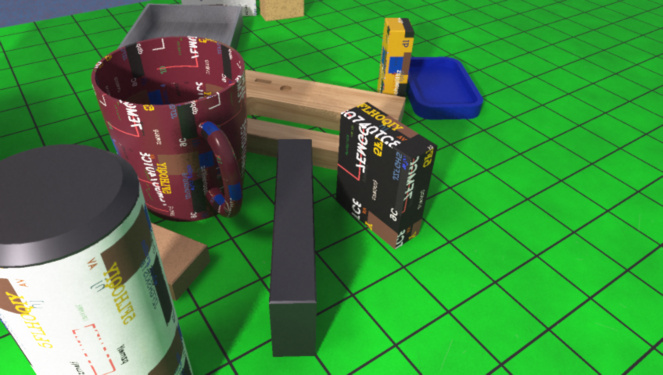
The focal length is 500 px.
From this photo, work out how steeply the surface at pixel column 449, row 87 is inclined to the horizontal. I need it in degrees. 0
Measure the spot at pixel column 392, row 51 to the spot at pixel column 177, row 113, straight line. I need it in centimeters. 20.9
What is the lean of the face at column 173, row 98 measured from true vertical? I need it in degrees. 4
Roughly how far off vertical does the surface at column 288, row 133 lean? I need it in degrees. 90
